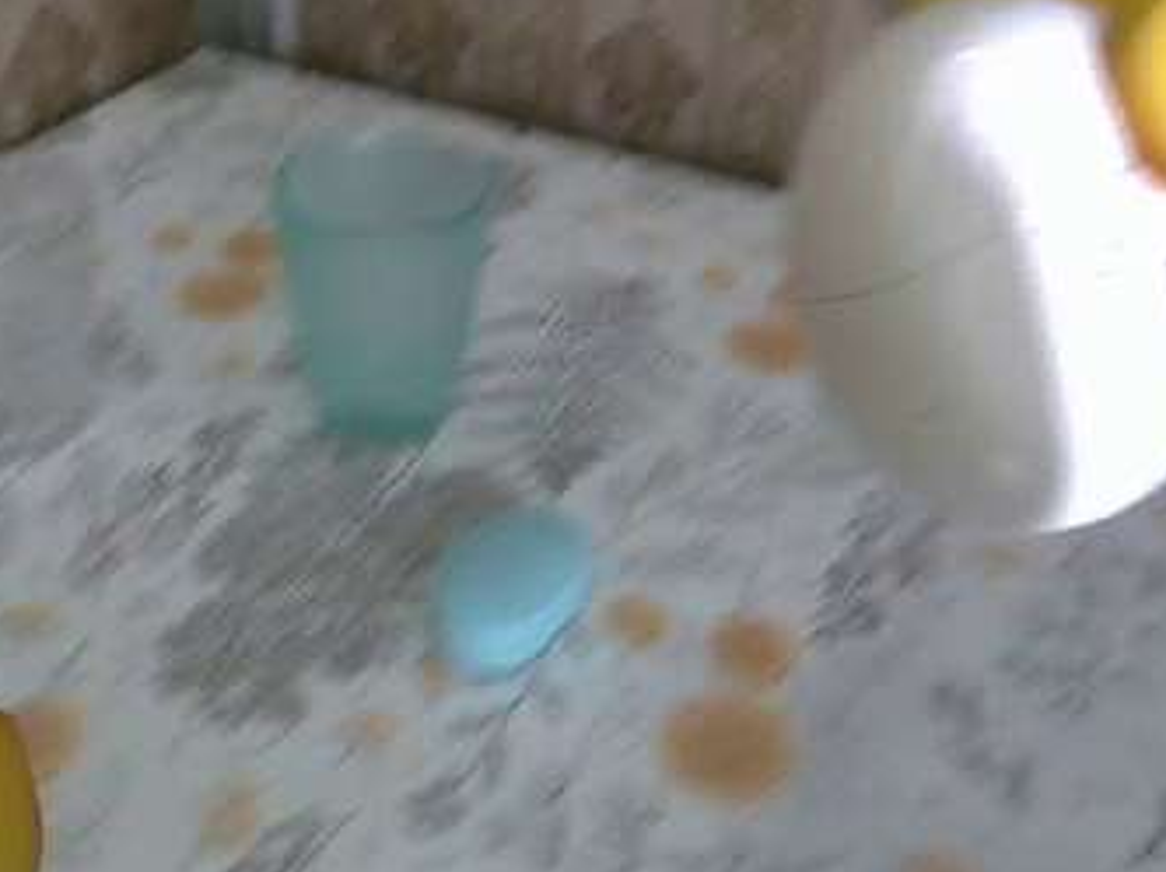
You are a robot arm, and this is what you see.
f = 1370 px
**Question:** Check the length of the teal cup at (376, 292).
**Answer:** 0.114 m

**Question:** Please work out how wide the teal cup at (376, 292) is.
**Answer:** 0.068 m

